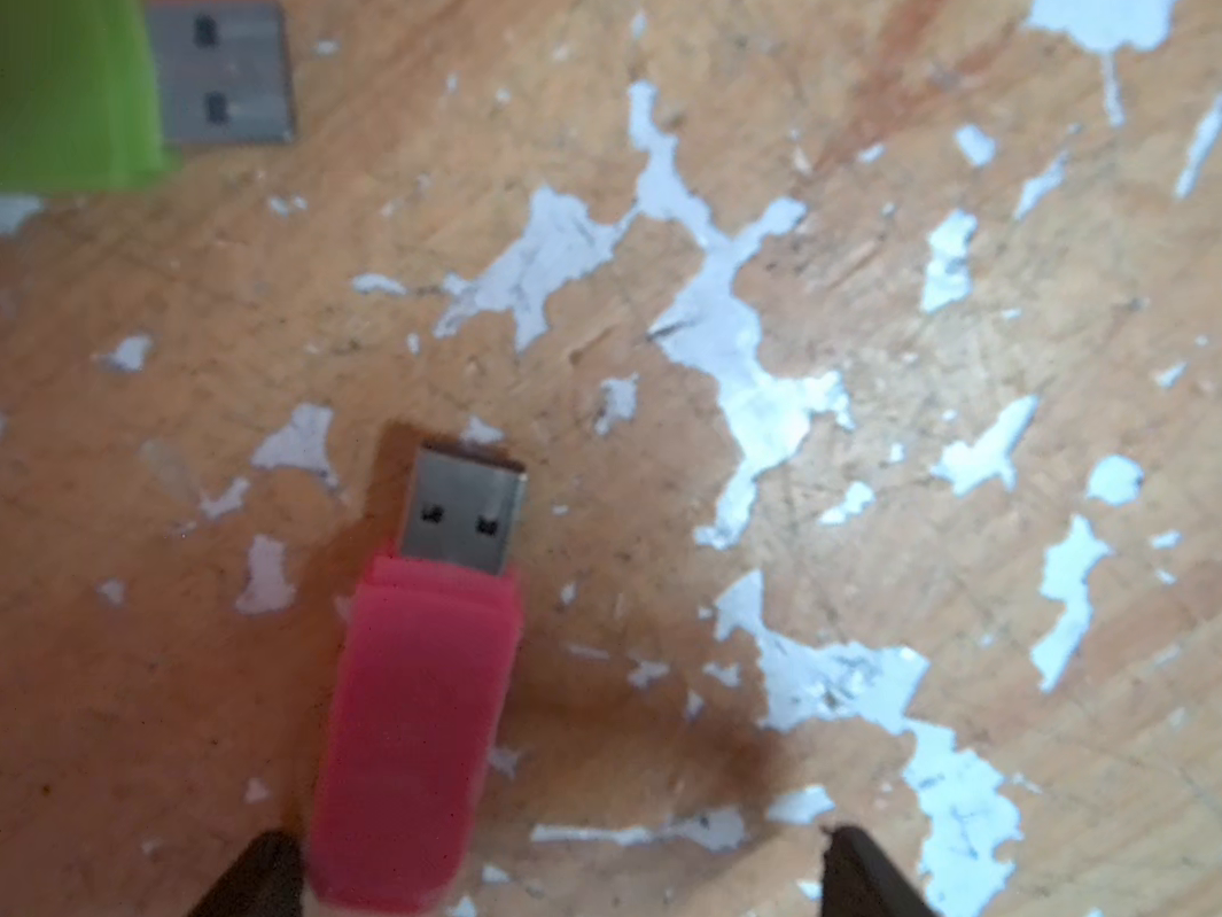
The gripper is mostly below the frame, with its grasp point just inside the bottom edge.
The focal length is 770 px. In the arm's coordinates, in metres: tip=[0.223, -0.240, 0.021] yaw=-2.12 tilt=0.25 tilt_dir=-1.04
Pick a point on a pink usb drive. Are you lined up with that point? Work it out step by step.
Pink usb drive: at (413, 710)
Spot straight below the gripper: (558, 840)
Gap right in the picture: about -0.017 m
Gap up in the picture: about 0.024 m
Picture right, in the arm's axes = (cos(yaw), sin(yaw)) = (cos(-2.12), sin(-2.12)) = (-0.522, -0.853)
Picture up, in the arm's axes = (-sin(yaw), cos(yaw)) = (0.853, -0.522)
Move = gap right * picture right + gap up * picture up = -0.017 * (-0.522, -0.853) + 0.024 * (0.853, -0.522) = (0.029, 0.002) m
Target = tip + move = (0.223, -0.240) + (0.029, 0.002) = (0.252, -0.238) m
Length of the move = sqrt(0.029^2 + 0.002^2) = 0.029 m
Lined up (within 0.02 m)? 0.029 >= 0.02, so no
